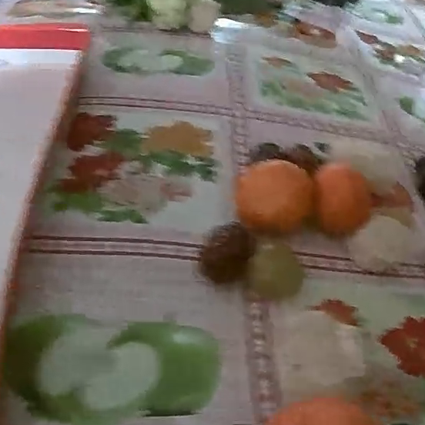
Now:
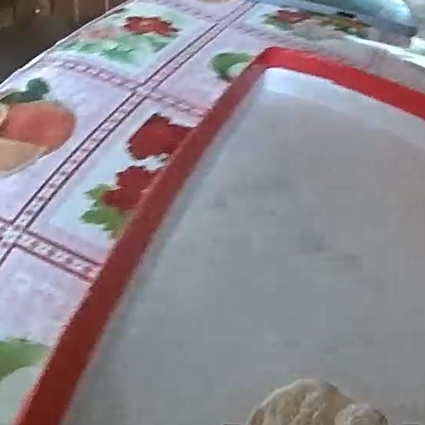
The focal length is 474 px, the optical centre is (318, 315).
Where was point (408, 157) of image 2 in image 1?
out of view
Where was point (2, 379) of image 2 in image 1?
out of view
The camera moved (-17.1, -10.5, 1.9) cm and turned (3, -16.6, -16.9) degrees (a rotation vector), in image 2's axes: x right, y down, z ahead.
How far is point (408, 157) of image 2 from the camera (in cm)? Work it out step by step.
Same point in image 1: out of view, so can't triangulate
Depth by eye ≈ 26.4 cm
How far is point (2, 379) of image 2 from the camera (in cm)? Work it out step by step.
Same point in image 1: out of view, so can't triangulate
Depth by eye ≈ 14.3 cm
